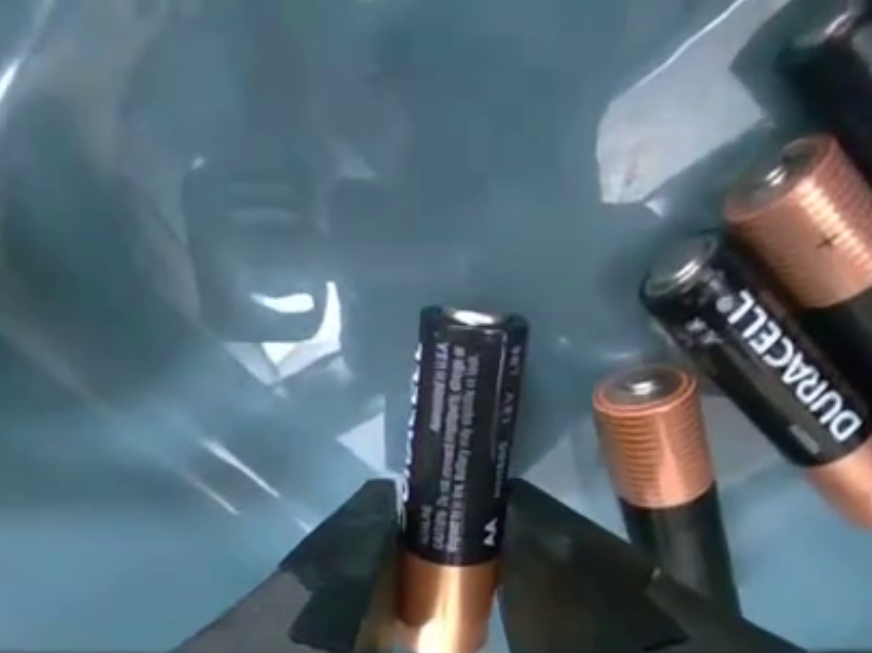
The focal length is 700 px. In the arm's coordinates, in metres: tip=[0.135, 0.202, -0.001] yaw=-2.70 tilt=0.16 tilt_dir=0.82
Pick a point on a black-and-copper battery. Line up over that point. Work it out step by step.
Black-and-copper battery: pixel (466, 432)
Where the gripper would land: (454, 513)
Error right in the picture ≈ 0.002 m
Error up in the picture ≈ 0.021 m
Picture right, in the arm's axes = (cos(yaw), sin(yaw)) = (cos(-2.70), sin(-2.70)) = (-0.904, -0.427)
Picture up, in the arm's axes = (-sin(yaw), cos(yaw)) = (0.427, -0.904)
Move = error right · picture right + error up · picture up = 0.002 · (-0.904, -0.427) + 0.021 · (0.427, -0.904) = (0.007, -0.020) m
Target = tip + move = (0.135, 0.202) + (0.007, -0.020) = (0.142, 0.182) m
Length of the move = √(0.007² + (-0.020)²) = 0.021 m
Lined up before moving (within 0.02 m)? 0.021 ≥ 0.02, so no
